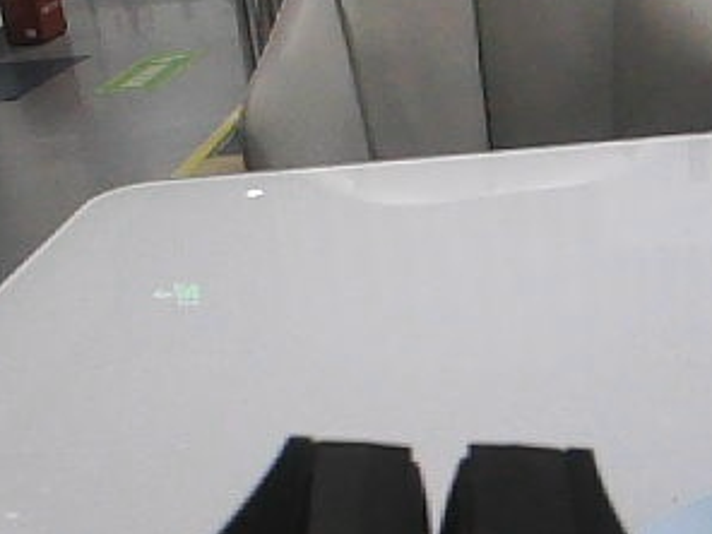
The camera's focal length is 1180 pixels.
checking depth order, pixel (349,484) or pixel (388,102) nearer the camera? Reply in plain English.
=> Of the two, pixel (349,484) and pixel (388,102), the one nearest the camera is pixel (349,484).
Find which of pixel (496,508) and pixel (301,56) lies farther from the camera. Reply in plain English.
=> In this photo, of pixel (496,508) and pixel (301,56), the more distant one is pixel (301,56).
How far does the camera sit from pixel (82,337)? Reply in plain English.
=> Pixel (82,337) lies at roughly 0.679 meters from the camera.
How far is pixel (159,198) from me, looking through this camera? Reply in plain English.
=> The distance between the lens and pixel (159,198) is 0.912 meters.
